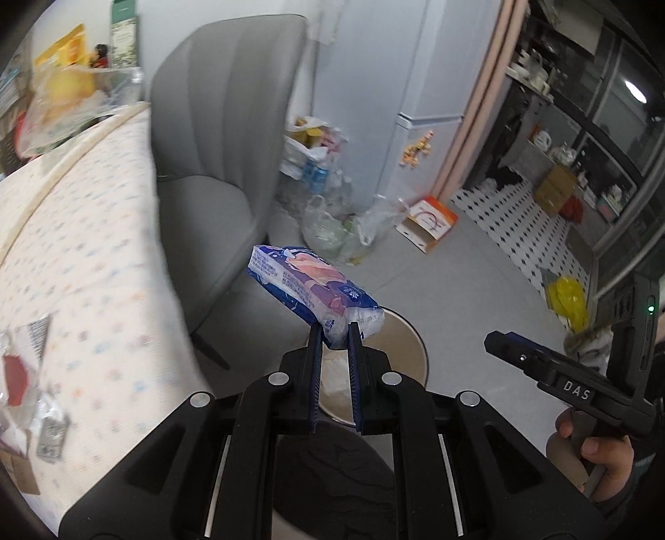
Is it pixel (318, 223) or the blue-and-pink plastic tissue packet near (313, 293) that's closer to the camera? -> the blue-and-pink plastic tissue packet near (313, 293)
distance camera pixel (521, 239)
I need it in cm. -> 137.9 centimeters
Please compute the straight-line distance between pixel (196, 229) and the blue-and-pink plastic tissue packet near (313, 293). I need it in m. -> 0.528 meters
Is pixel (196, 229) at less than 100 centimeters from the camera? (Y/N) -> Y
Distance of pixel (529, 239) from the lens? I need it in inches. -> 55.2 inches
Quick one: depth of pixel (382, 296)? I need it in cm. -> 100.4 centimeters
